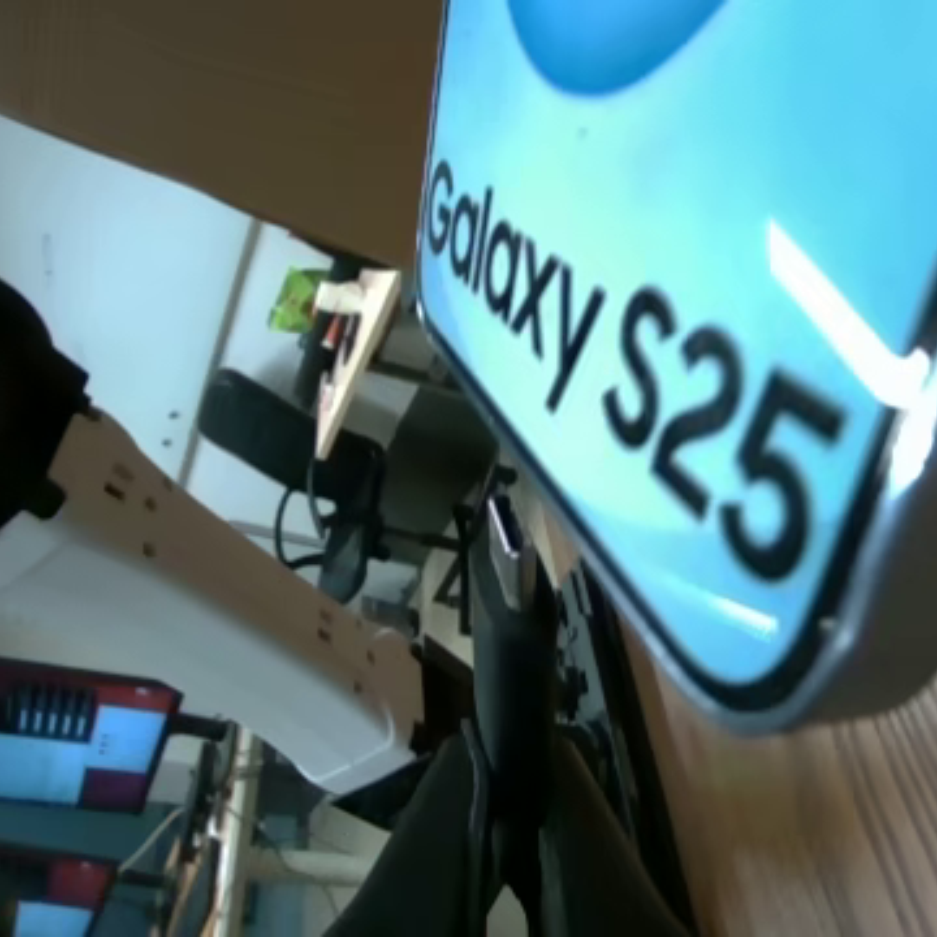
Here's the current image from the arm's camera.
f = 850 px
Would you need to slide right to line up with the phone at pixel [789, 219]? Yes
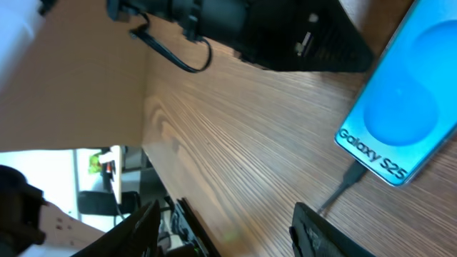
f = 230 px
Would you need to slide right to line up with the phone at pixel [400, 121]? Yes
